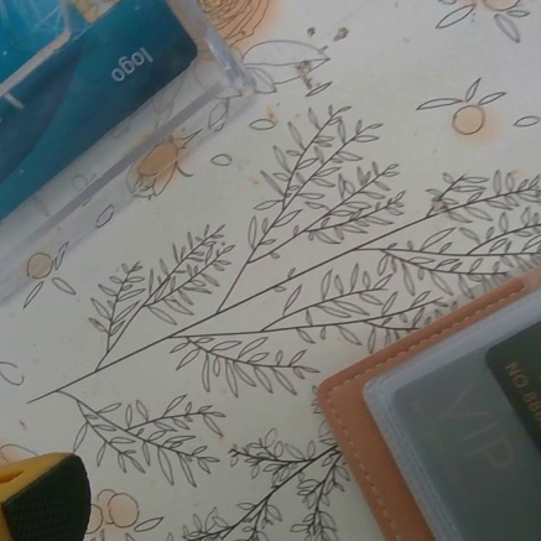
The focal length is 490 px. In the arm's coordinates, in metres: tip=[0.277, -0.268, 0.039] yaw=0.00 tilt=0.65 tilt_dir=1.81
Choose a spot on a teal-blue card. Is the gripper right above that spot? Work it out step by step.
Teal-blue card: at (43, 84)
Going straight down, the gripper lands at: (341, 453)
Error right in the picture: about -0.073 m
Error up in the picture: about 0.095 m
Picture right, in the arm's axes = (cos(yaw), sin(yaw)) = (cos(0.00), sin(0.00)) = (1.000, 0.000)
Picture up, in the arm's axes = (-sin(yaw), cos(yaw)) = (0.000, 1.000)
Move = error right * picture right + error up * picture up = -0.073 * (1.000, 0.000) + 0.095 * (0.000, 1.000) = (-0.073, 0.095) m
New position = tip + move = (0.277, -0.268) + (-0.073, 0.095) = (0.204, -0.173) m
Length of the move = sqrt((-0.073)^2 + 0.095^2) = 0.120 m
Lined up (within 0.02 m)? 0.120 >= 0.02, so no
